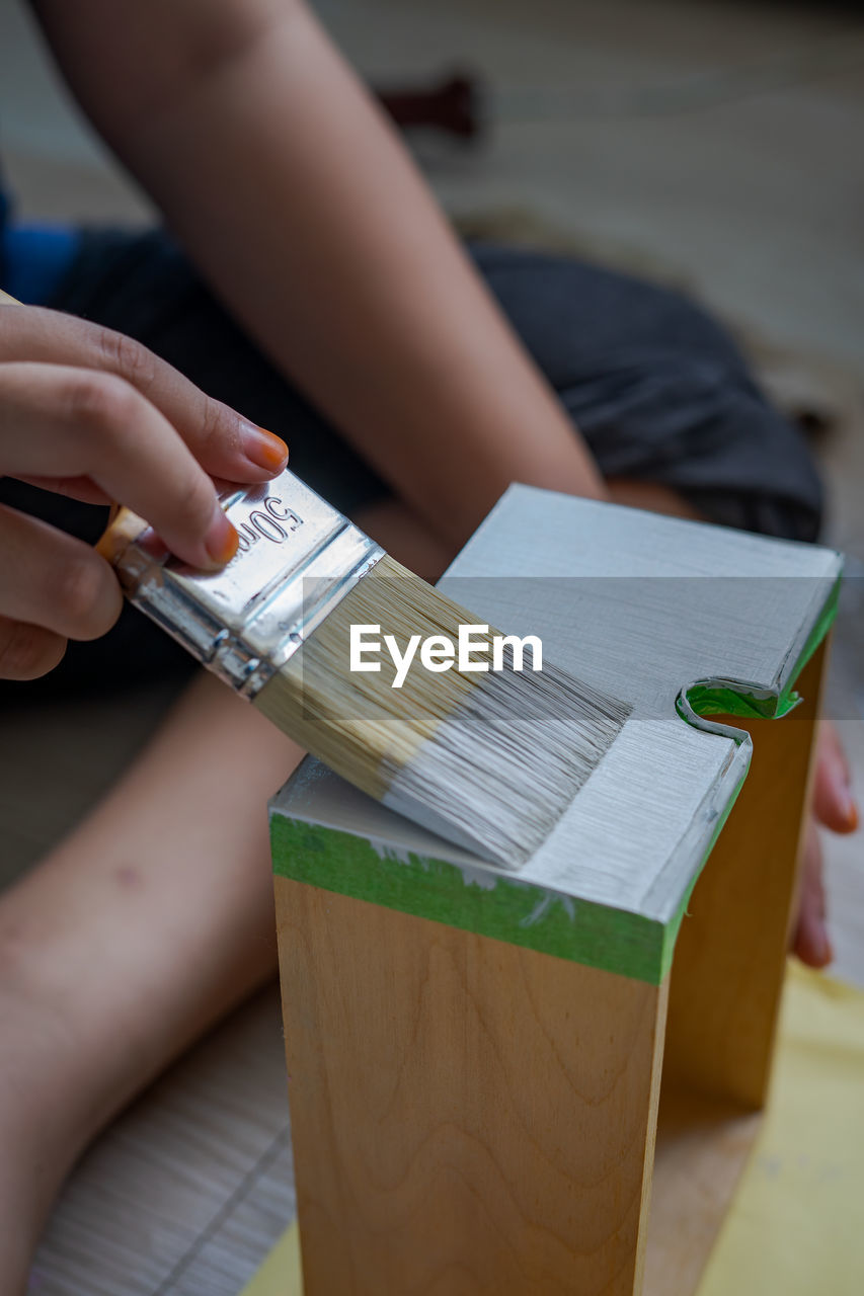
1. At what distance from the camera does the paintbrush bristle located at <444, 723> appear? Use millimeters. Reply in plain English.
About 431 millimeters.
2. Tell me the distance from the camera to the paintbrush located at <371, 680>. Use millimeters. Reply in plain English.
That's 430 millimeters.
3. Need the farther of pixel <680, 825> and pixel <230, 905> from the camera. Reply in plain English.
Pixel <230, 905> lies farther out.
